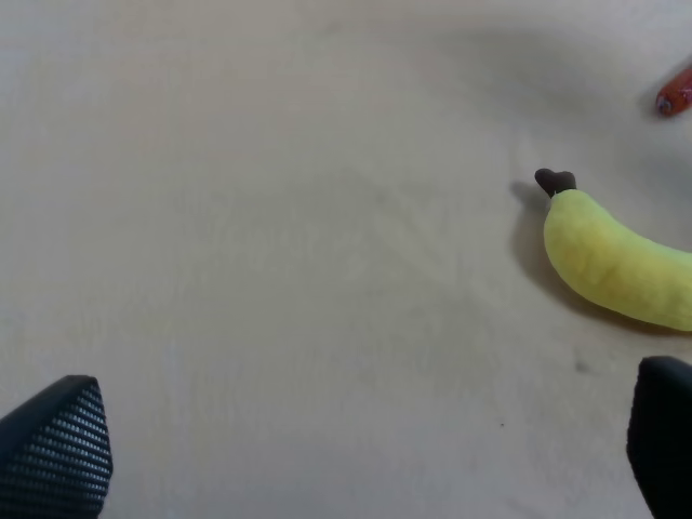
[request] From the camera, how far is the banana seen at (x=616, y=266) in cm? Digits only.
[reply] 39.2
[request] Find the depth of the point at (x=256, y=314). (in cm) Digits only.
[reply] 40.9
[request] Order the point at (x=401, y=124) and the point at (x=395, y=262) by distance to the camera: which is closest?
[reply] point at (x=395, y=262)
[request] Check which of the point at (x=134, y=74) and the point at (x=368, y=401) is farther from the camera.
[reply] point at (x=134, y=74)
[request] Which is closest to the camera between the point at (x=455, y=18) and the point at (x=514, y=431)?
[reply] point at (x=514, y=431)
